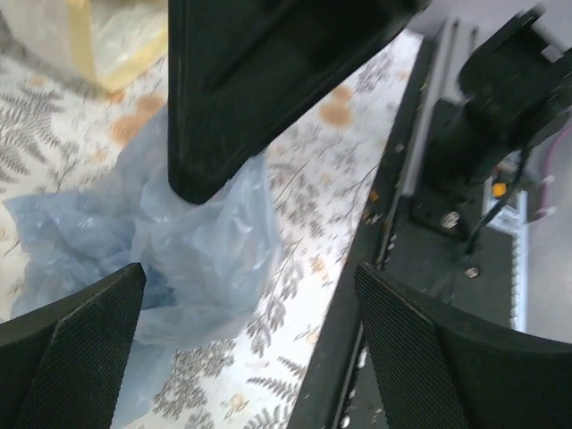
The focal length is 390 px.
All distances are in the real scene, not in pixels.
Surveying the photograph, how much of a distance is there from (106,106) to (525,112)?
37.8 centimetres

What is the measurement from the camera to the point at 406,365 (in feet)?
0.326

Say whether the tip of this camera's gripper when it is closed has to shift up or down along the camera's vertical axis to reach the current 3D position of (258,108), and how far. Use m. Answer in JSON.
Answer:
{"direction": "up", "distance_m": 0.051}

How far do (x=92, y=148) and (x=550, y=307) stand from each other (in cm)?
44.6

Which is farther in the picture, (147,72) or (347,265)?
(147,72)

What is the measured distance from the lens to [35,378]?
69 millimetres

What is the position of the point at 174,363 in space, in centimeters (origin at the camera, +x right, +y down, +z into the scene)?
(-8.0, 10.6, 26.7)

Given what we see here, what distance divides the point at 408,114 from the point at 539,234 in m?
0.191

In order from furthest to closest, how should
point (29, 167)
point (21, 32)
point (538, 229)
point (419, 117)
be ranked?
1. point (419, 117)
2. point (538, 229)
3. point (21, 32)
4. point (29, 167)

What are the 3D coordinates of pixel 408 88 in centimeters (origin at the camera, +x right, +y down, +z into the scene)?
(15.6, -16.1, 50.5)

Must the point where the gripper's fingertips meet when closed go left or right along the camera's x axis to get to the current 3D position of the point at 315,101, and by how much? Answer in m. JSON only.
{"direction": "right", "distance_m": 0.022}

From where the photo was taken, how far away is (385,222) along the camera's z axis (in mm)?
380

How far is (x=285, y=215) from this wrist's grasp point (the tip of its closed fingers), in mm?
209

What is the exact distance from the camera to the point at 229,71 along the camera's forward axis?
0.350 ft

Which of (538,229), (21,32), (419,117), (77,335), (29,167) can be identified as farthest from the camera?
(419,117)

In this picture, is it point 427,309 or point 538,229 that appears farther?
point 538,229

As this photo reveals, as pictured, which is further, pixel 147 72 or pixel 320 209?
pixel 147 72

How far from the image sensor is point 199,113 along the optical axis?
10.9 centimetres

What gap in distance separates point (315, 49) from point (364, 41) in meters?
0.013

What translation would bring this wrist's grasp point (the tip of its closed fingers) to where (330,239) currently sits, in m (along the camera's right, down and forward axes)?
(0.053, 0.003, 0.204)

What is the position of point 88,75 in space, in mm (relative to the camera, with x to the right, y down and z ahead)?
(-192, -135, 357)

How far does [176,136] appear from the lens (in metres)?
0.110

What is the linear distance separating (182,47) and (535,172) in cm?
47.5

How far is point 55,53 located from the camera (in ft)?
1.147

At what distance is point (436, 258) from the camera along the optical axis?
1.193 feet

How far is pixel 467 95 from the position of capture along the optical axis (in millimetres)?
354
